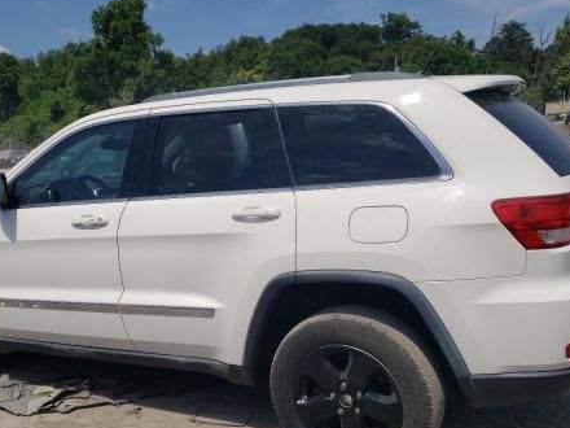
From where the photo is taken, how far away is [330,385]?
303 cm

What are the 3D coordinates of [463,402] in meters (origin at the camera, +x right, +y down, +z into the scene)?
(1.07, 1.14, 3.93)

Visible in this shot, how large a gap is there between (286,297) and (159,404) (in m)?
1.42

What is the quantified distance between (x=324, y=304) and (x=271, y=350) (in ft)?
1.44

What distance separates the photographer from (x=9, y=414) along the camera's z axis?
3929 millimetres

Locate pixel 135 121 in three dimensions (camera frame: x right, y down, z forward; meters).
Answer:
(-0.85, -0.52, 3.63)

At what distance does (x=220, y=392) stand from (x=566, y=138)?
8.31ft

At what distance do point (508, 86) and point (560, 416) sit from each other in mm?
1853

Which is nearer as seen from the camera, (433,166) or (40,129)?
(433,166)

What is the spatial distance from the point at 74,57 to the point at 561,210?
2339 inches

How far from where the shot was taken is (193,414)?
386cm

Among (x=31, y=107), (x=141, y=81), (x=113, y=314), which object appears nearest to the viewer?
(x=113, y=314)

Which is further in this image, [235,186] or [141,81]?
[141,81]

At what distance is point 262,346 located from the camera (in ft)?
11.0

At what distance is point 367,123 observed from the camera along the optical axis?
3065 millimetres

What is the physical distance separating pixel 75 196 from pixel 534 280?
2.54 meters

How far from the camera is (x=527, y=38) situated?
8210 cm

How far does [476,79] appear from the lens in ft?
10.5

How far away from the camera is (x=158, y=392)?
4.19m

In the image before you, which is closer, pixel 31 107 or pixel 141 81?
pixel 141 81

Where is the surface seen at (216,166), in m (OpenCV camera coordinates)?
(-0.36, -0.25, 3.37)

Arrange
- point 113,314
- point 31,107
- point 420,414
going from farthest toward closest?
1. point 31,107
2. point 113,314
3. point 420,414

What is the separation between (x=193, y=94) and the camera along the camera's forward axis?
3.67 metres
